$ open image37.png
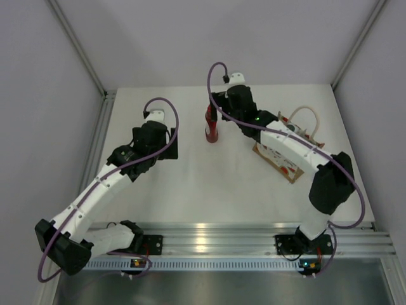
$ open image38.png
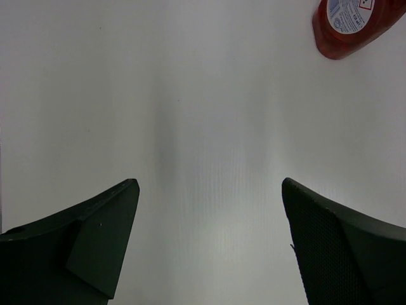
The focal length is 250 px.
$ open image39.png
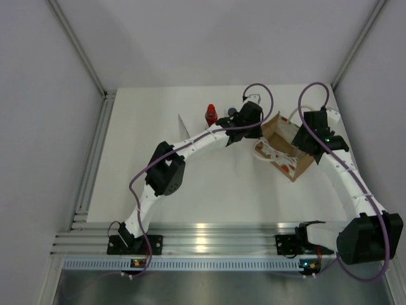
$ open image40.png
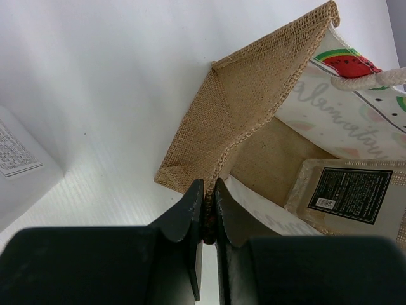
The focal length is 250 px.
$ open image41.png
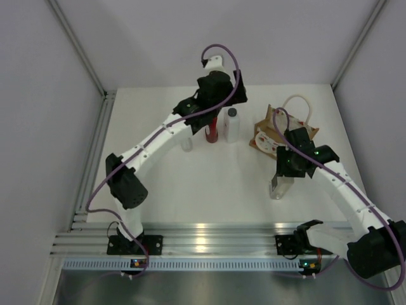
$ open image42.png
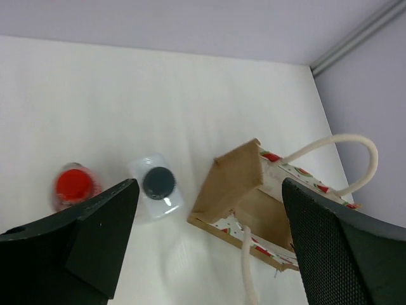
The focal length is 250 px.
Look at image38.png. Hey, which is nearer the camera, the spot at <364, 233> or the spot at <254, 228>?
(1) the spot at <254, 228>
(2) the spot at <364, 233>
2
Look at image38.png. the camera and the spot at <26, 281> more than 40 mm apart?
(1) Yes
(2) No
1
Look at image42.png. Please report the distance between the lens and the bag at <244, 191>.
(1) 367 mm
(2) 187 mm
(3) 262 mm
1
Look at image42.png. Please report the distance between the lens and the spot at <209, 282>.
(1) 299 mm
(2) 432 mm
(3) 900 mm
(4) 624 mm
2
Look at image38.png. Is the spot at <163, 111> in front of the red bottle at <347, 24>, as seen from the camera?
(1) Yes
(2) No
2
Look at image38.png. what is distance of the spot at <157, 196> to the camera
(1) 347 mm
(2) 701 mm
1
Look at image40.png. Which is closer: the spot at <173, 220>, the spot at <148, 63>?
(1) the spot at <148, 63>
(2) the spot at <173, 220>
2
